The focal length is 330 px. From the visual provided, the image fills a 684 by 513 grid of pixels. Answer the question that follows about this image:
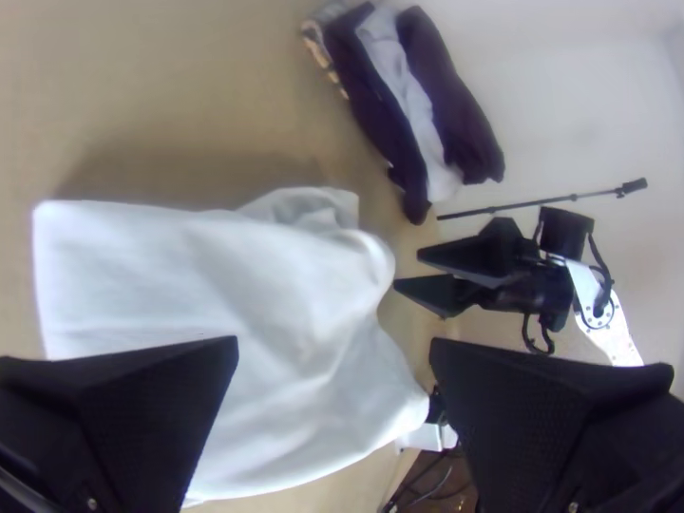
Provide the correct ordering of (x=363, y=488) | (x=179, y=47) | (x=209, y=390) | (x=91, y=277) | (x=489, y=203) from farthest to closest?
1. (x=489, y=203)
2. (x=363, y=488)
3. (x=179, y=47)
4. (x=91, y=277)
5. (x=209, y=390)

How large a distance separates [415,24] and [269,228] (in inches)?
13.65

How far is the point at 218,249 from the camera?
7.15 inches

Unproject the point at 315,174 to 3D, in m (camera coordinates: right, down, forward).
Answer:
(-0.027, -0.086, 0.334)

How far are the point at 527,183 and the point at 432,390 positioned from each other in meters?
1.38

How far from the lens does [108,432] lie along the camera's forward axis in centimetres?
4.2

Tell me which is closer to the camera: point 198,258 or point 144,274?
point 144,274

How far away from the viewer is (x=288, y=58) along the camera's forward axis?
0.32m

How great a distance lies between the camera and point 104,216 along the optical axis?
13.8cm

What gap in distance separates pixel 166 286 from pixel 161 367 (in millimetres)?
108

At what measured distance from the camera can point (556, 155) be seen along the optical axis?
4.372ft

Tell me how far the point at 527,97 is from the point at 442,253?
155.5 centimetres

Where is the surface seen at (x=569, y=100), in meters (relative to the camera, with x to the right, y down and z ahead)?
(1.128, -0.775, 1.192)

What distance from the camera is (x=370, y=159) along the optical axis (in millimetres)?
429

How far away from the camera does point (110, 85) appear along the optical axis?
164mm

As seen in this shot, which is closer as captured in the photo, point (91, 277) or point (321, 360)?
point (91, 277)

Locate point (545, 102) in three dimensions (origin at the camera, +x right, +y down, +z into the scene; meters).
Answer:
(1.017, -0.770, 1.266)

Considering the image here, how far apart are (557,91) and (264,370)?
5.755 ft

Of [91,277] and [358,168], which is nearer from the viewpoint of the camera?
[91,277]

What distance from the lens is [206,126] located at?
23.1 cm

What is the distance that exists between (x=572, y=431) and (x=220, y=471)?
18.0 centimetres

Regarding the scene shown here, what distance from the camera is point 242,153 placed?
25.9 centimetres

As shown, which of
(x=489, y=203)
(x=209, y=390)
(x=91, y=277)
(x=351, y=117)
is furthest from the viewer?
(x=489, y=203)
